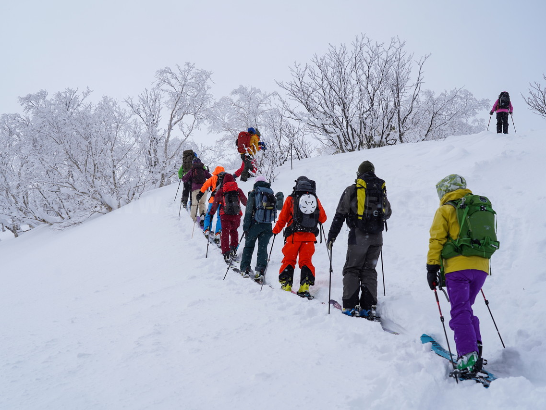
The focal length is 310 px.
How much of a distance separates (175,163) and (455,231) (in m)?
14.7

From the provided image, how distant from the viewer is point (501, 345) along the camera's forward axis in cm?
326

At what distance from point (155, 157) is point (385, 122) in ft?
36.6

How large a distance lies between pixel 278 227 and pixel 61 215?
40.3ft

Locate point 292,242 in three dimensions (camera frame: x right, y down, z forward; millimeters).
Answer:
(308, 600, 4970)

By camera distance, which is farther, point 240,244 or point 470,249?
point 240,244

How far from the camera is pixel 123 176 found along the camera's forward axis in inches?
548

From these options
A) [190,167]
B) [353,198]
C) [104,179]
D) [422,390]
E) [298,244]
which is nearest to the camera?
[422,390]

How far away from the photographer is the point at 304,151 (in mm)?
17796

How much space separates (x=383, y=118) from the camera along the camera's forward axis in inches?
551

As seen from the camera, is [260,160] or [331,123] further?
[331,123]

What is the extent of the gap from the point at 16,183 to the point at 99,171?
11.1ft

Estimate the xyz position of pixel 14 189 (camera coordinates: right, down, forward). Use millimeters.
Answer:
(-12540, -742, 14626)

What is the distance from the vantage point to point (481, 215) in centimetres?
282

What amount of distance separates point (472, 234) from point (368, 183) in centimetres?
157

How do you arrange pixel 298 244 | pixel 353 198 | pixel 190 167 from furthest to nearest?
pixel 190 167
pixel 298 244
pixel 353 198

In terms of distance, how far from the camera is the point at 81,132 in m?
12.4

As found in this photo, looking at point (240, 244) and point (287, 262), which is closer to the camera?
point (287, 262)

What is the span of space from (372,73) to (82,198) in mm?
13867

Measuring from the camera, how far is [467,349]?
2667 millimetres

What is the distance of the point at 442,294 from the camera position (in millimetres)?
4421

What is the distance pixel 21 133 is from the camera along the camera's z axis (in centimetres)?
1381

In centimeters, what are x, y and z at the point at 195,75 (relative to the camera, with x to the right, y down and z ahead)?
(-401, -666, 1566)
